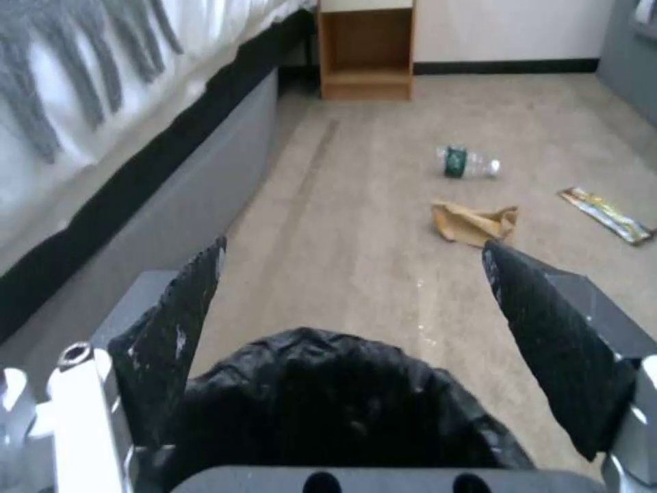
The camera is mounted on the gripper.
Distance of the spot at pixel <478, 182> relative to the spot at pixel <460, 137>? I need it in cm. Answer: 25.4 cm.
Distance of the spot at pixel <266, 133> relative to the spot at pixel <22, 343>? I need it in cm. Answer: 75.1 cm.
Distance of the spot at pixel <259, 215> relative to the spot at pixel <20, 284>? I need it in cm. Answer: 56.4 cm.
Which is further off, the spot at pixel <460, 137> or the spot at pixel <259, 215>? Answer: The spot at pixel <460, 137>.
